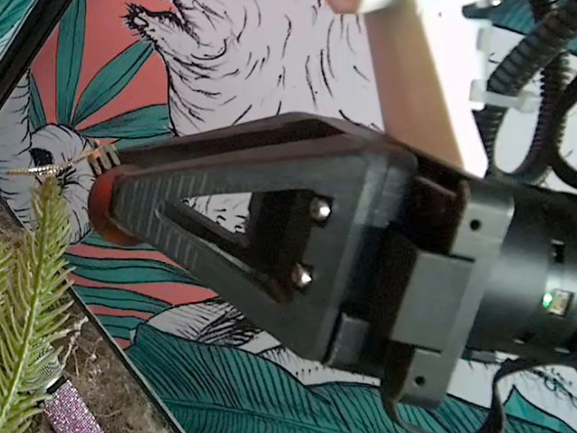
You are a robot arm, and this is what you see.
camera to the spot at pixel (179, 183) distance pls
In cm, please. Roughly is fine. 18 cm
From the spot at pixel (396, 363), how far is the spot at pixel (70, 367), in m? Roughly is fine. 0.58 m
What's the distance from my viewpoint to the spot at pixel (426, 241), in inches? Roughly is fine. 7 in
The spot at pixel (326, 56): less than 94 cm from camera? yep
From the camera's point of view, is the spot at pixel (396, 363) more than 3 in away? yep
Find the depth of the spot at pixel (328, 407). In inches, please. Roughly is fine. 31 in
